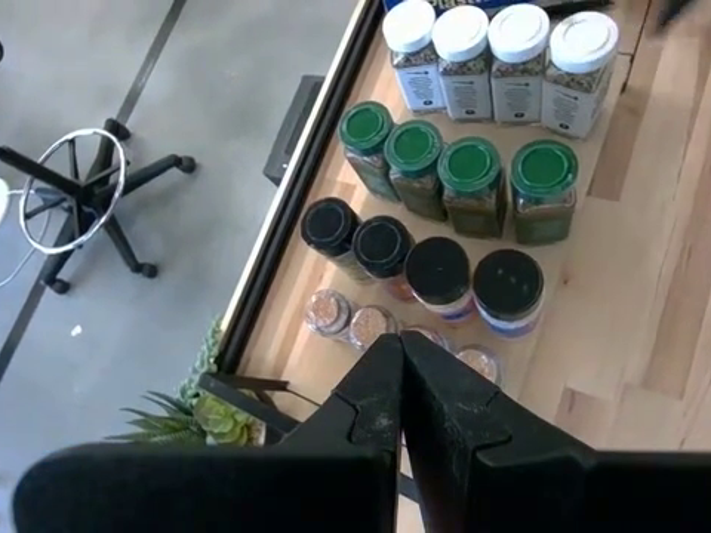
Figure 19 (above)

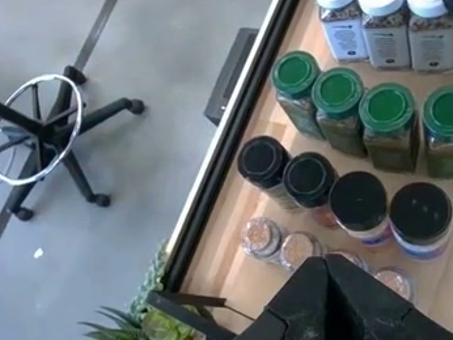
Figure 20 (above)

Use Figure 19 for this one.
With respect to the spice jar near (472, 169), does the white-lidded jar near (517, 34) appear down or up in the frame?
Up.
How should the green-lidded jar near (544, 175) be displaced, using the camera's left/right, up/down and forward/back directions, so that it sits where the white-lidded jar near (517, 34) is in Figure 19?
Left by 0.4 cm, up by 11.5 cm, forward by 3.9 cm.
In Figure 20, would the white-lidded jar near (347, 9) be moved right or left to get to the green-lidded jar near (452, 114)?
Right.
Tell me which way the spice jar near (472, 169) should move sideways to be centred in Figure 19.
Left.
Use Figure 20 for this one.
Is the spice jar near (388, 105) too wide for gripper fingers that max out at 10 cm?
No.
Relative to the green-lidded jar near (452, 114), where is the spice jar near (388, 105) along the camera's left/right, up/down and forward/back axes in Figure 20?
Left by 4.5 cm, up by 1.1 cm, forward by 1.8 cm.
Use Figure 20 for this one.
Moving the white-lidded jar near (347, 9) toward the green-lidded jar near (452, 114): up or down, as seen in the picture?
Down.
